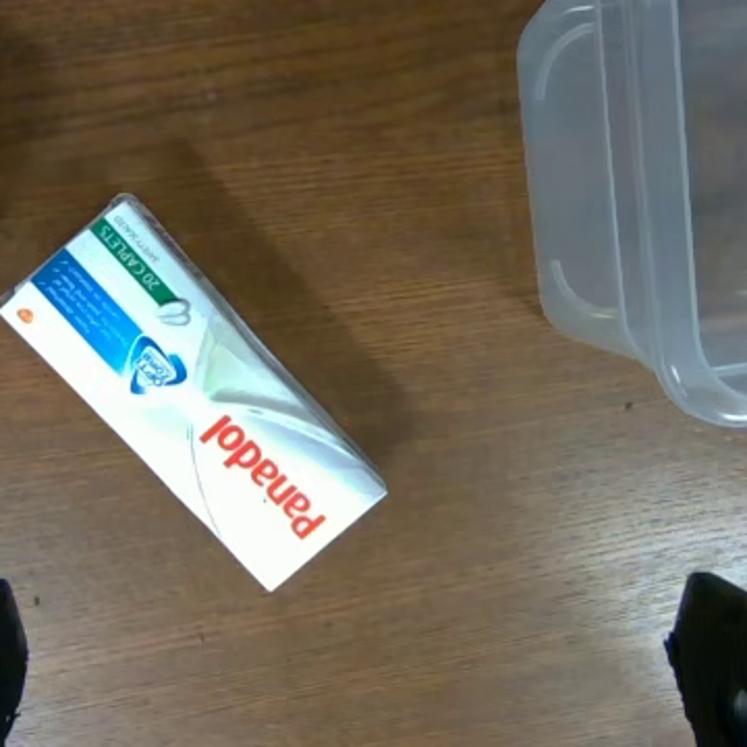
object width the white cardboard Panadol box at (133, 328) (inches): 2.0
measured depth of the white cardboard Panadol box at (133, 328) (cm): 19.7
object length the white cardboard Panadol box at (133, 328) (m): 0.119
